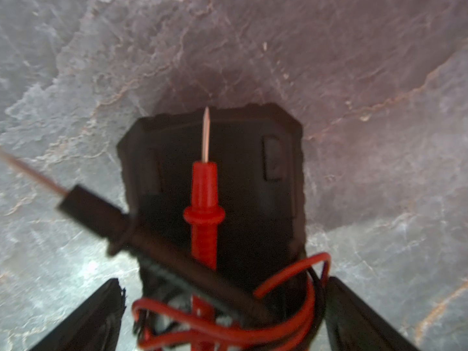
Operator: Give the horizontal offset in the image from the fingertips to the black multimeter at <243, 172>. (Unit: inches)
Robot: right: 0.3
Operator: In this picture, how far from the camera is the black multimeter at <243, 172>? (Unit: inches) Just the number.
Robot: 2.9
